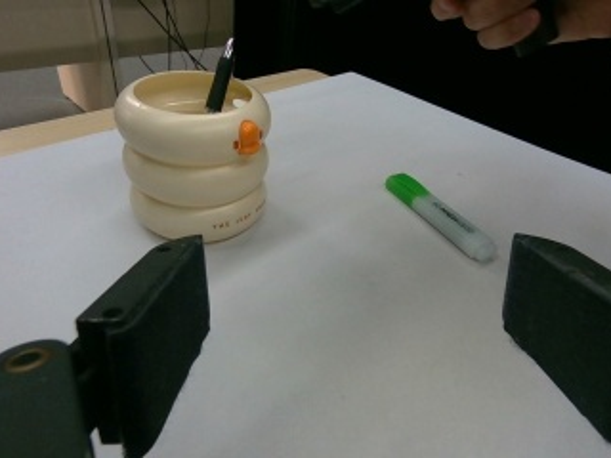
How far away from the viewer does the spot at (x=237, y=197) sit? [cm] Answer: ~29.3 cm
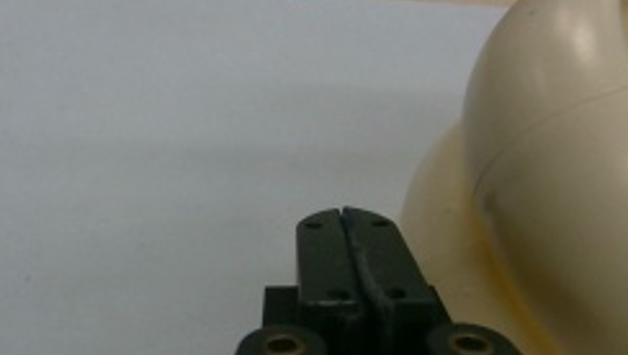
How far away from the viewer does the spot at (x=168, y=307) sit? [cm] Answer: ~14.1 cm
